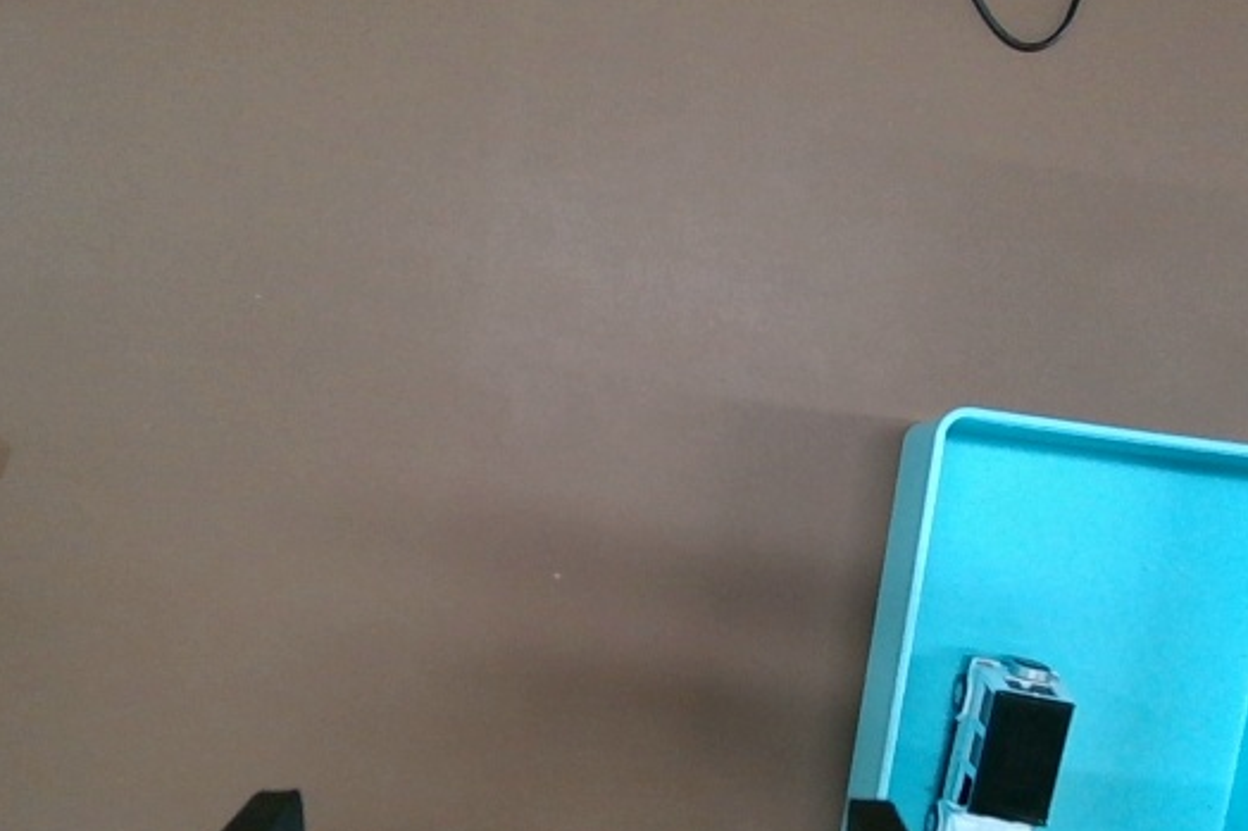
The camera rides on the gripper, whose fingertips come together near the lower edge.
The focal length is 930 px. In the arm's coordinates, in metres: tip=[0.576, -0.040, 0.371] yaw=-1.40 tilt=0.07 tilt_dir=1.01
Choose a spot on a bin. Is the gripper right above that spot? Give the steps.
Bin: at (877, 698)
Going straight down, the gripper lands at: (653, 544)
Error right in the image ≈ 0.120 m
Error up in the image ≈ -0.077 m
Image right, in the arm's axes = (cos(yaw), sin(yaw)) = (cos(-1.40), sin(-1.40)) = (0.170, -0.985)
Image up, in the arm's axes = (-sin(yaw), cos(yaw)) = (0.985, 0.170)
Move = error right × image right + error up × image up = 0.120 × (0.170, -0.985) + (-0.077) × (0.985, 0.170) = (-0.055, -0.131) m
New position = tip + move = (0.576, -0.040) + (-0.055, -0.131) = (0.521, -0.171) m
Distance to move = √((-0.055)² + (-0.131)²) = 0.142 m
Lined up (within 0.02 m)? 0.142 ≥ 0.02, so no
